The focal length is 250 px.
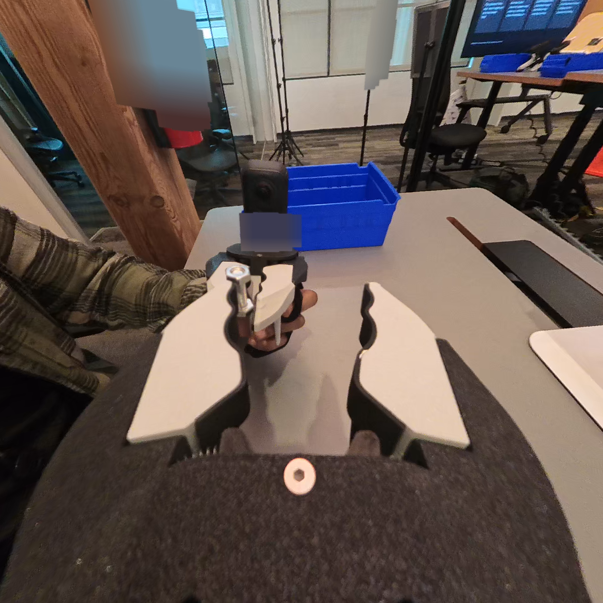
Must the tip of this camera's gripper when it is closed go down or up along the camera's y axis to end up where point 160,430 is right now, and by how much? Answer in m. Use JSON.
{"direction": "down", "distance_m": 0.040}

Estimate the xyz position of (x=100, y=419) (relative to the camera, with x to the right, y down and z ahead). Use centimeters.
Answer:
(-4.9, 2.9, 6.2)

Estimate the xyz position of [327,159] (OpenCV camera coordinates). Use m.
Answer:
(0.351, -1.950, 3.464)

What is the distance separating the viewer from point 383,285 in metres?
0.438

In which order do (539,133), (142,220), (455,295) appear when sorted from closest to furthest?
(455,295)
(142,220)
(539,133)

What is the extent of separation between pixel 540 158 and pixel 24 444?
179.74 inches

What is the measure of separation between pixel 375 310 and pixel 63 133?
0.831m

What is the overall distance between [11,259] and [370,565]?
46.8 cm

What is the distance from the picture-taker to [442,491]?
4.7 centimetres

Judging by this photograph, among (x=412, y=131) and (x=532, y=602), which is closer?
(x=532, y=602)

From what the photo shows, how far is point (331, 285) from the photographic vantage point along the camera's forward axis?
1.450 feet

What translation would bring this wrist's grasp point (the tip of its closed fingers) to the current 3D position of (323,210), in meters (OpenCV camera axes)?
(0.039, -0.153, 0.305)

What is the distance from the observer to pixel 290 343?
14.13 inches

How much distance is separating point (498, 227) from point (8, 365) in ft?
2.726

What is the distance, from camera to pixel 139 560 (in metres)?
0.039

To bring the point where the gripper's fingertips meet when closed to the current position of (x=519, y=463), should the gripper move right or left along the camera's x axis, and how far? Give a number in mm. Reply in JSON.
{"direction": "right", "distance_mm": 48}

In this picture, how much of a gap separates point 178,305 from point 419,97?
226.7 cm

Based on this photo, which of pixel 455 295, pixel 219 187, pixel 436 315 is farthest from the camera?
pixel 219 187

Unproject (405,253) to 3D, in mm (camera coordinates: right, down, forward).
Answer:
(206, -94, 499)

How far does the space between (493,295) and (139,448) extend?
1.612 ft

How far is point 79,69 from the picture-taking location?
500 mm

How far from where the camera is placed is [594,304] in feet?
1.249

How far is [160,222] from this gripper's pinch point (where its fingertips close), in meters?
0.739

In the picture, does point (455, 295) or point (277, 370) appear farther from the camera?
point (455, 295)

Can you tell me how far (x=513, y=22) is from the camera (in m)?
2.758

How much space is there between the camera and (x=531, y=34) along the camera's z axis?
111.40 inches

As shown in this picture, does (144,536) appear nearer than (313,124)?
Yes
